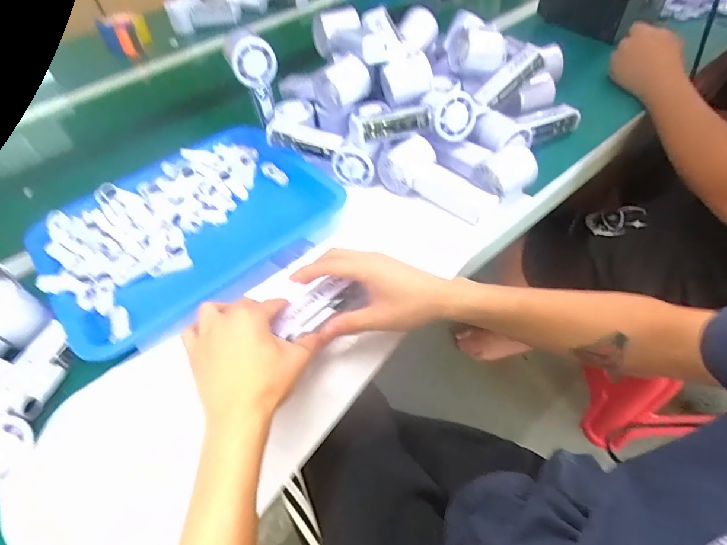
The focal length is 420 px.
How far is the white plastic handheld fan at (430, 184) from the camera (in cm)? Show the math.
Endpoints: (386, 149), (477, 223)
Real size: about 14.6 cm
Size in the image = sqrt((477 - 386)^2 + (223 - 149)^2) = 117 px
Distance from the camera = focal length * real size / size in the image = 420 * 14.6 / 117 = 52.4 cm
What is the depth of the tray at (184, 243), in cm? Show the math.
Endpoints: (52, 312), (321, 170)
Real size: about 37.9 cm
Size in the image = sqrt((321 - 52)^2 + (312 - 170)^2) = 304 px
Distance from the camera = focal length * real size / size in the image = 420 * 37.9 / 304 = 52.4 cm
